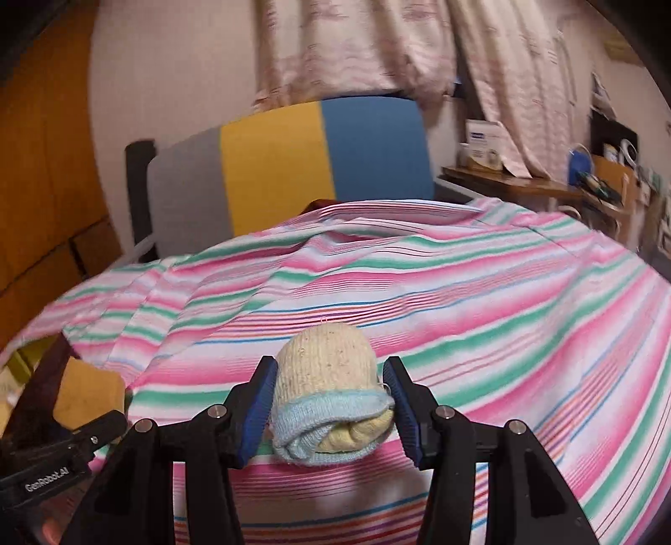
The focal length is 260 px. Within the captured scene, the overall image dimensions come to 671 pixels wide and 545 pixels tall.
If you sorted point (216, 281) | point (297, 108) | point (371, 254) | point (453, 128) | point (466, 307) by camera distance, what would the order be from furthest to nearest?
1. point (453, 128)
2. point (297, 108)
3. point (216, 281)
4. point (371, 254)
5. point (466, 307)

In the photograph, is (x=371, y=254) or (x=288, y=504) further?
(x=371, y=254)

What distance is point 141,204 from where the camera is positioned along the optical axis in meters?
0.871

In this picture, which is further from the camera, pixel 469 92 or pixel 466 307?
pixel 469 92

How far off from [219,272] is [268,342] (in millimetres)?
194

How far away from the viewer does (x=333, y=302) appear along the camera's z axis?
24.0 centimetres

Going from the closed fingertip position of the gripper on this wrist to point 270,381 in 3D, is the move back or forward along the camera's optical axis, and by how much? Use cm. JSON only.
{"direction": "back", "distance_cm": 2.8}

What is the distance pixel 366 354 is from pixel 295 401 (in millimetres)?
40

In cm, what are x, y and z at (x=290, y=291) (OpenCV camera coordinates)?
(-4.1, -0.2, 27.1)

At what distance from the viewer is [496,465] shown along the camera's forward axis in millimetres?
54

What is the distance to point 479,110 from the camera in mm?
796

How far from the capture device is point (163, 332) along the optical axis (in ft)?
0.842

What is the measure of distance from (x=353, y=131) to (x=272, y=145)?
0.922 ft

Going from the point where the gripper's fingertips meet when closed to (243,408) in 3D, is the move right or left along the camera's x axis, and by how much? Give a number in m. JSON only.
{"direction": "left", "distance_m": 0.030}

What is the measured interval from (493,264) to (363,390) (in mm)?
268

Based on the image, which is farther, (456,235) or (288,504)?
(456,235)

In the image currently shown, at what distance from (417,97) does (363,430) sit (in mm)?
1102

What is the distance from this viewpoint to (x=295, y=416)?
3.53 inches

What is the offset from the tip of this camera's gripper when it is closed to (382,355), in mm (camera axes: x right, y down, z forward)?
(38, 10, 56)

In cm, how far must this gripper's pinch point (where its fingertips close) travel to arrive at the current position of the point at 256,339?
9.8

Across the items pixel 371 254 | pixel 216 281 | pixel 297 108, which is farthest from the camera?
pixel 297 108

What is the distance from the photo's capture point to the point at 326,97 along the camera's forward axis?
0.766 m

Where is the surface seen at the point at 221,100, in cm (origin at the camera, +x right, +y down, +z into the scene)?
(-47.7, -85.2, 82.9)

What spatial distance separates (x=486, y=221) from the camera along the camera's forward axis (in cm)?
48.1

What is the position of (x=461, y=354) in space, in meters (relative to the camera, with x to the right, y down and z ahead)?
(0.099, 0.046, 0.172)

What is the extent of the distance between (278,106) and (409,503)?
1169 mm

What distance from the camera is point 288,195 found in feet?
2.653
